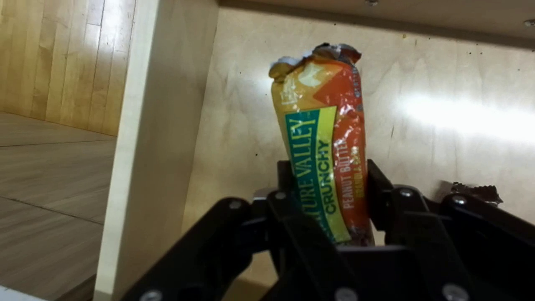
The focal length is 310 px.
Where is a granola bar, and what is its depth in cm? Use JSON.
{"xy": [324, 142], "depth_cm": 14.4}
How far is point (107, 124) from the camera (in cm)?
106.4
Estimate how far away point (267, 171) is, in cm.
26.2
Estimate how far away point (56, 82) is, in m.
1.088
